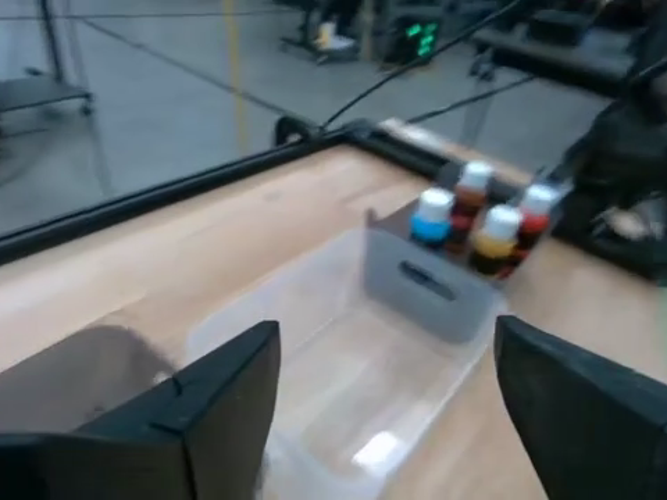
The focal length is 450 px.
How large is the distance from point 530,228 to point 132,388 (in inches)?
14.70

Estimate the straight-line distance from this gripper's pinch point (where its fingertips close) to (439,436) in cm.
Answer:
25.3

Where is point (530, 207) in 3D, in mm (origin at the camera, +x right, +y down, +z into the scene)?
(195, -42, 442)

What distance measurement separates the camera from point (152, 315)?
38.5 cm

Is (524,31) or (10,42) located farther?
(10,42)

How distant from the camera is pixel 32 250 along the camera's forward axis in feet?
1.404

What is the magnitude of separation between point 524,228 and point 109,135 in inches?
109.46

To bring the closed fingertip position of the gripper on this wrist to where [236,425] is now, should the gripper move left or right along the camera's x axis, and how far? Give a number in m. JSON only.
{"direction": "left", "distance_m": 0.029}

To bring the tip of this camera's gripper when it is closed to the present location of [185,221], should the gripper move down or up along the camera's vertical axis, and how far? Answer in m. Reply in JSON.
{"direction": "up", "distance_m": 0.052}

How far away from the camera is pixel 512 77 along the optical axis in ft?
3.422

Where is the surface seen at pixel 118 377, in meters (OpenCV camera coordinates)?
(-0.129, 0.076, 0.271)

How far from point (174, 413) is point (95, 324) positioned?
35.3cm

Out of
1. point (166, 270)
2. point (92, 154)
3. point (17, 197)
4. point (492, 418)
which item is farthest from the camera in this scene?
point (92, 154)

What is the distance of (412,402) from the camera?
34.6 centimetres

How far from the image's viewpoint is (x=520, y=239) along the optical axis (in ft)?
1.463

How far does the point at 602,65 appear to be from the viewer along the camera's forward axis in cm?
88.9

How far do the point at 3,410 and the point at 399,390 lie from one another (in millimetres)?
255

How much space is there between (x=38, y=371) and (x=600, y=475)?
0.868 feet

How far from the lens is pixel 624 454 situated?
6.2 centimetres

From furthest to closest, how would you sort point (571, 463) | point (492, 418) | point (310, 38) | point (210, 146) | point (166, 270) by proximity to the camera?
point (310, 38) > point (210, 146) > point (166, 270) > point (492, 418) > point (571, 463)

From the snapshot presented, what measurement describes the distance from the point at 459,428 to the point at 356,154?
47.5cm

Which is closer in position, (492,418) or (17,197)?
(492,418)

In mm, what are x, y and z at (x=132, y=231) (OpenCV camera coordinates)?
(-211, -20, 476)

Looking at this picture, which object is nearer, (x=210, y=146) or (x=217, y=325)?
(x=217, y=325)

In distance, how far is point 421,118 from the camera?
340.0 centimetres

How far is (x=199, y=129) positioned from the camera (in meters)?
2.905

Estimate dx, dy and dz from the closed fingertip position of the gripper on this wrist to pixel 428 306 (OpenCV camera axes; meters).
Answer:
(0.069, 0.028, 0.275)
